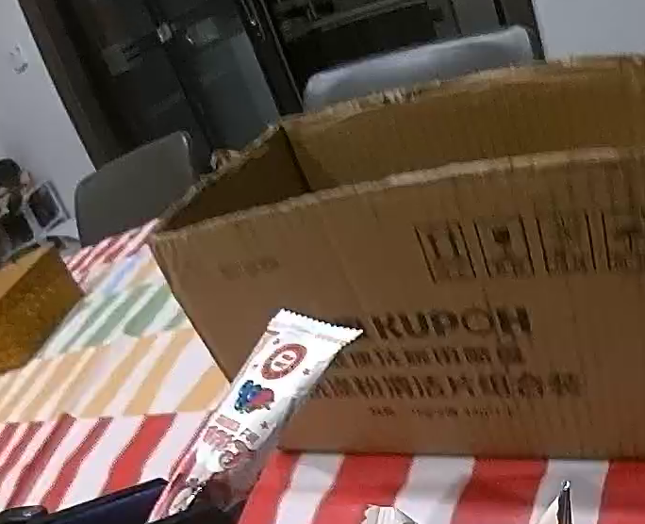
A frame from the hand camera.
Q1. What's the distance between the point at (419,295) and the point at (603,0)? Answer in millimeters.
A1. 1247 mm.

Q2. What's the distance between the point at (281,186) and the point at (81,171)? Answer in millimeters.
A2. 1980 mm.

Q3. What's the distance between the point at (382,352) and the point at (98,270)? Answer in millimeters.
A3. 745 mm.

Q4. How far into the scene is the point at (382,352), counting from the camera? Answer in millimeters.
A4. 243 mm.

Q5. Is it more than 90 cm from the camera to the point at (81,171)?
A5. Yes.

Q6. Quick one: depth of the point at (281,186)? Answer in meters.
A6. 0.37 m.

